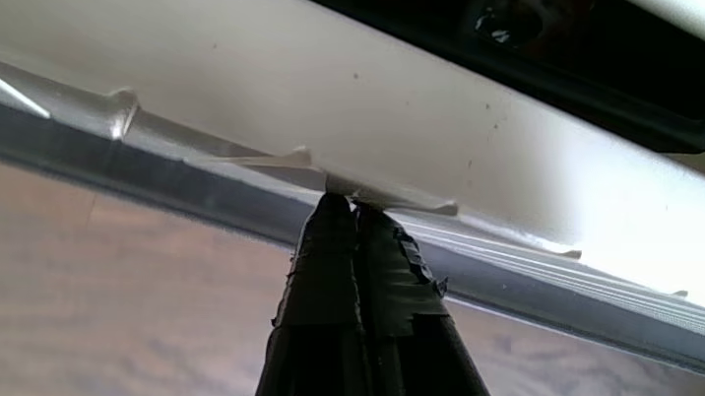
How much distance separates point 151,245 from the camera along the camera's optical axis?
477 mm

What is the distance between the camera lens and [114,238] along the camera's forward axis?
0.47 metres

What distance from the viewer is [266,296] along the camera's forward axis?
509 millimetres

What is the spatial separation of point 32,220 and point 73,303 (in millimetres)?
69

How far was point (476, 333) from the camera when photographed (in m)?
0.58

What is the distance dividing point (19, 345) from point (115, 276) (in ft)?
0.28

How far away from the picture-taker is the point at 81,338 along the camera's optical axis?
1.511ft

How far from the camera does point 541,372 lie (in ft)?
2.01

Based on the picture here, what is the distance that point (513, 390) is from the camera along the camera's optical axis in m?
0.60

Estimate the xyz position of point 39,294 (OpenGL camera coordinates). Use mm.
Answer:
(-231, -71, -449)

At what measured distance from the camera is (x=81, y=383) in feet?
1.51

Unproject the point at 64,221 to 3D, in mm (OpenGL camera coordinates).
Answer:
(-212, -17, -454)

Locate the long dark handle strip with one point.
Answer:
(213, 191)
